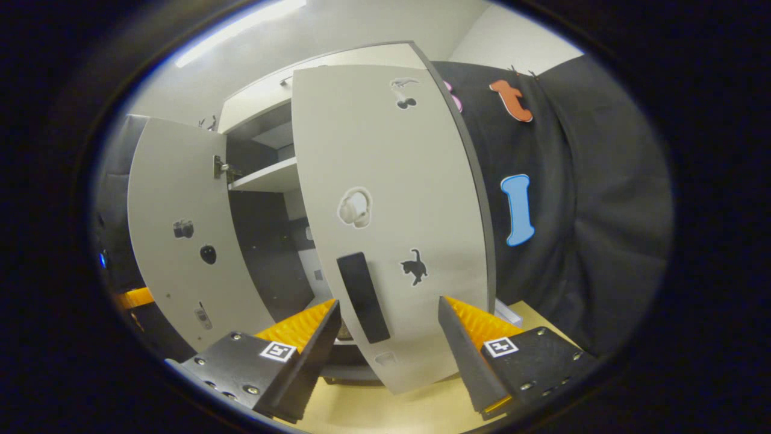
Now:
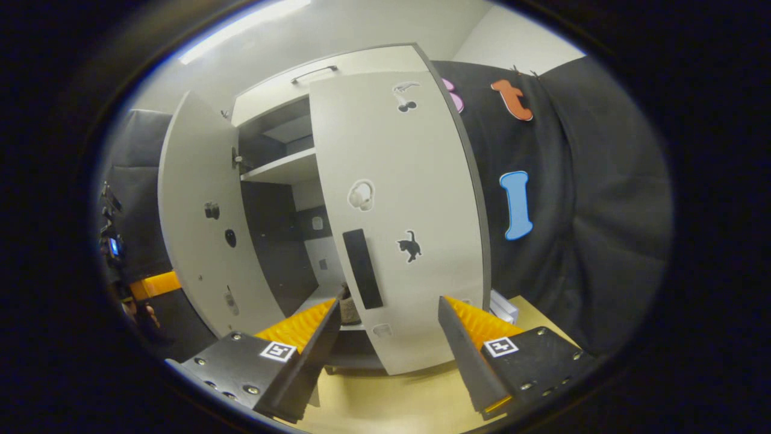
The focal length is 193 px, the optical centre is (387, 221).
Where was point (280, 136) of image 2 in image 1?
[269, 142]
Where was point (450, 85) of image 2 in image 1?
[448, 86]
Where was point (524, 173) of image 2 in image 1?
[525, 177]
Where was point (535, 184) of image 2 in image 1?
[537, 188]
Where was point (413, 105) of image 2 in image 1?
[413, 102]
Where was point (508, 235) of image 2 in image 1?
[510, 241]
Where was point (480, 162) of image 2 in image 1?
[482, 165]
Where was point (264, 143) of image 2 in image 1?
[255, 148]
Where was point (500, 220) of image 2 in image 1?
[502, 225]
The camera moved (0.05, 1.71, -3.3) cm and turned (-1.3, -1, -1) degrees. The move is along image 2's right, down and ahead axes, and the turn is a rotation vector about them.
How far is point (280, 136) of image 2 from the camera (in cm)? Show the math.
Same point in image 1: (269, 142)
Lens distortion: too large to triangulate
Estimated depth ≈ 53.0 cm
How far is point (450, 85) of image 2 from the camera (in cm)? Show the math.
Same point in image 1: (448, 86)
Lens distortion: too large to triangulate
Estimated depth ≈ 59.2 cm
